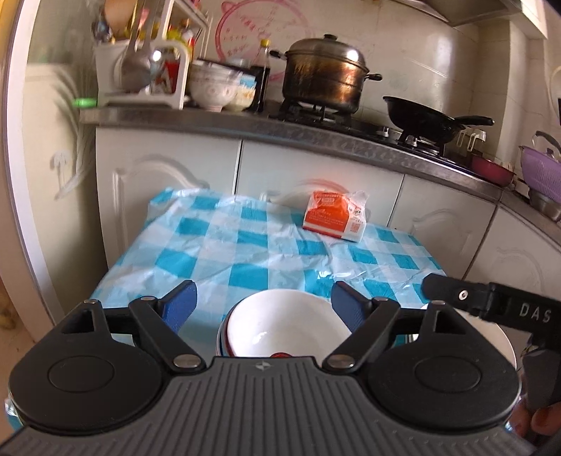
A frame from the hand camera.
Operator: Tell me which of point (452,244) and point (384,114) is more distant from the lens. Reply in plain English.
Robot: I think point (384,114).
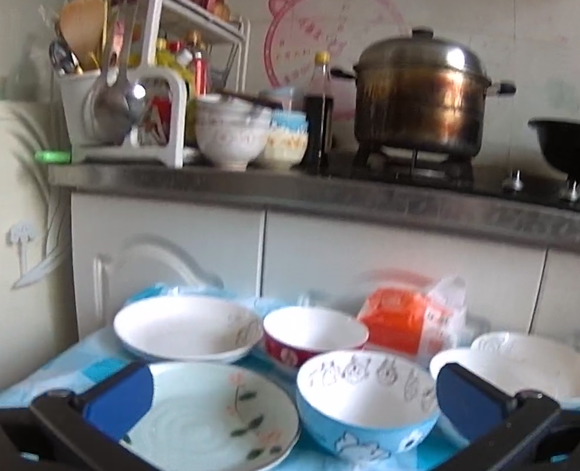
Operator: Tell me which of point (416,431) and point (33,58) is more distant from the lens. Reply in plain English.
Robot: I think point (33,58).
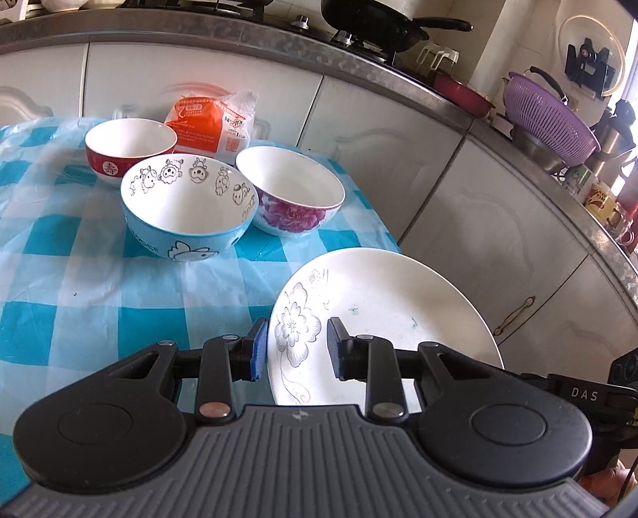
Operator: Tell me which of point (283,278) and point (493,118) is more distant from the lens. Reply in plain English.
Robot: I think point (493,118).
